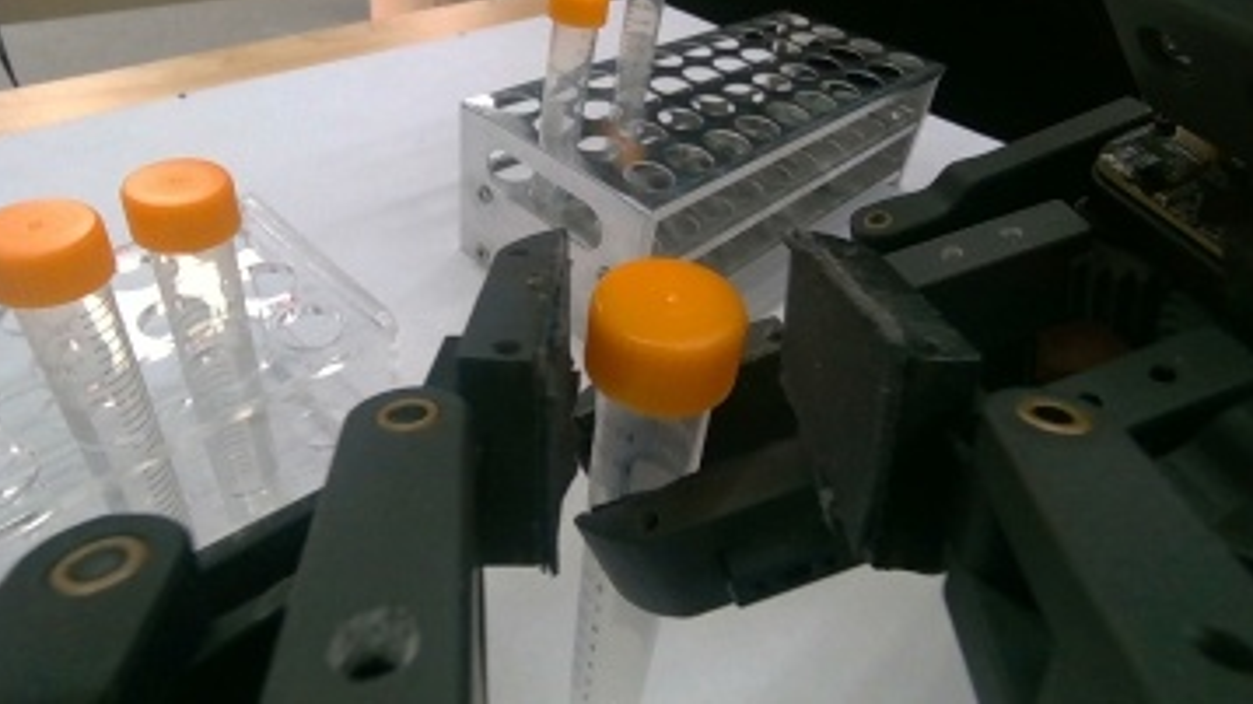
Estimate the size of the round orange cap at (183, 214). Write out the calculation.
True size ≈ 1.9 cm
Edges: (170, 162), (192, 251)
Size in pixels = √((192 − 170)² + (251 − 162)²) = 92 px
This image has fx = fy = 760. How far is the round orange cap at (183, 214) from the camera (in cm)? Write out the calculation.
Distance = focal length × true size ÷ size in pixels = 760 × 1.9 ÷ 92 = 15.7 cm
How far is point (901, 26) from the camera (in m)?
1.133
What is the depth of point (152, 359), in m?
0.168
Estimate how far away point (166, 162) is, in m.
0.157
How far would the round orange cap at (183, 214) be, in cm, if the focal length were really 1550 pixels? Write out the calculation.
Distance = focal length × true size ÷ size in pixels = 1550 × 1.9 ÷ 92 = 32.0 cm
